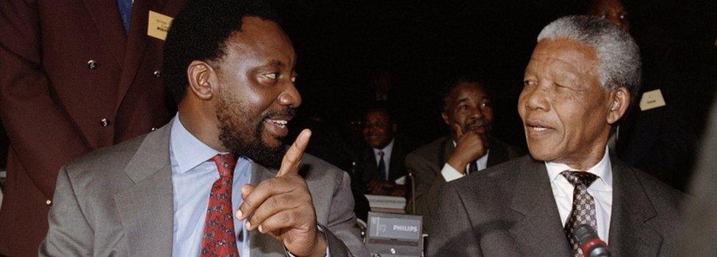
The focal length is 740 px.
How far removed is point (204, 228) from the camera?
2.18 meters

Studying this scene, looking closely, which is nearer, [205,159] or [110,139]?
[205,159]

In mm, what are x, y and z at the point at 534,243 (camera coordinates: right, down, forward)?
(557, 364, 2354)

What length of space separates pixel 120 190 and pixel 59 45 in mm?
931

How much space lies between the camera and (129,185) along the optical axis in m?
2.20

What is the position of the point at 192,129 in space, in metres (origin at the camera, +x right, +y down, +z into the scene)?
(-0.53, 0.00, 2.38)

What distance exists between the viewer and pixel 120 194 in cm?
217

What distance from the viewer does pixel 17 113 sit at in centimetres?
264

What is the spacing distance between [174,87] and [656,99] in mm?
2669

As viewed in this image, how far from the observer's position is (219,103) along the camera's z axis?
233 centimetres

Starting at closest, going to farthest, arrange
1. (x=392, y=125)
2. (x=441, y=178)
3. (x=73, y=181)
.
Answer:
(x=73, y=181)
(x=441, y=178)
(x=392, y=125)

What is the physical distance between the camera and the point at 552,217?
2369mm

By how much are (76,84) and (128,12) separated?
0.39 m

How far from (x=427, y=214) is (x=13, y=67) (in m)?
2.08

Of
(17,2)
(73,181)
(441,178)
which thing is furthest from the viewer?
(441,178)

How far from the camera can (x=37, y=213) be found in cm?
274

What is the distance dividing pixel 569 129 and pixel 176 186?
49.8 inches

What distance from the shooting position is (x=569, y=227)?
237cm

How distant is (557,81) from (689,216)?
1.66 meters

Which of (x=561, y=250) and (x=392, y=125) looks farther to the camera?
(x=392, y=125)

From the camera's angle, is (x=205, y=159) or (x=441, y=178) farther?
(x=441, y=178)

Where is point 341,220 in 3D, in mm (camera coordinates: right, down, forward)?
(-52, 288, 2322)

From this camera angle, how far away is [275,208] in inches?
69.4
